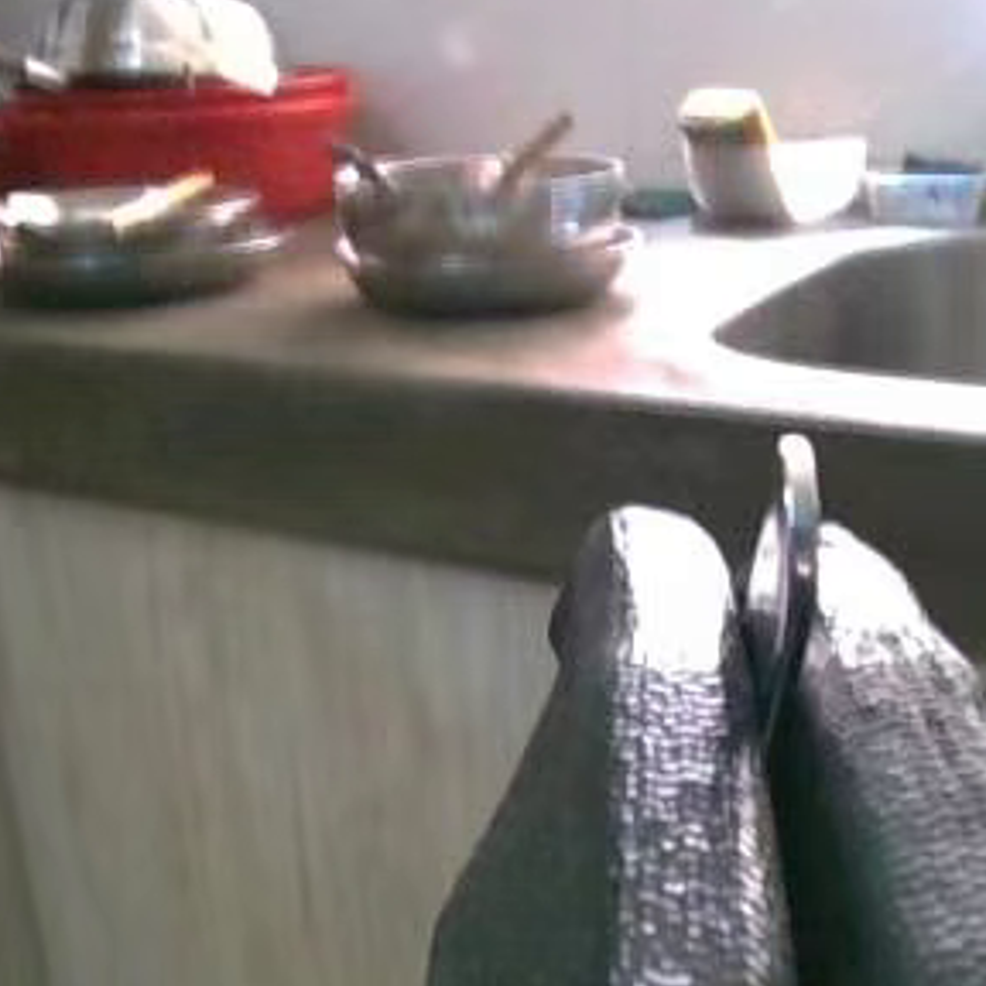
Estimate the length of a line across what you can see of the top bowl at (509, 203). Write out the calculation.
Physical span ≈ 13.9 cm
Edge pixels: (341, 210), (621, 200)
Span in the image = √((621 − 341)² + (210 − 200)²) = 280 px
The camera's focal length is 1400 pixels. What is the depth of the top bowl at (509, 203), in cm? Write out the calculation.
Depth = focal length × physical span / span in the image = 1400 × 13.9 / 280 = 69.5 cm
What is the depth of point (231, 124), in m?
0.997
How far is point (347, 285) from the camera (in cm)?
79.4
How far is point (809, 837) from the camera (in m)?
0.070
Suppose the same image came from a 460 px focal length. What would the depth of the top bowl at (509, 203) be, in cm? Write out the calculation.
Depth = focal length × physical span / span in the image = 460 × 13.9 / 280 = 22.8 cm
